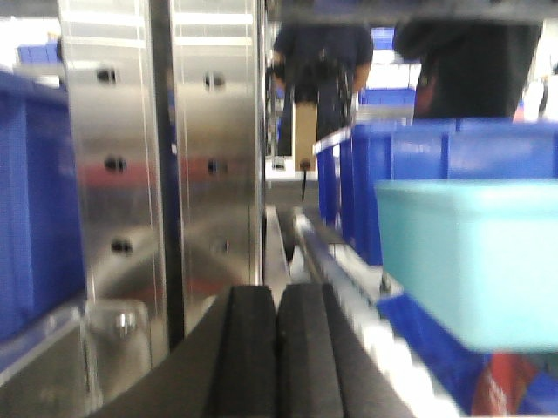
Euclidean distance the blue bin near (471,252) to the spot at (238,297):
225 mm
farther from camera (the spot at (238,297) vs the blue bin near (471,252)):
The blue bin near (471,252)
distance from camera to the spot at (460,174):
496 mm
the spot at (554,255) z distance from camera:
263 mm
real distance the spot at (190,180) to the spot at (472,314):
202 mm
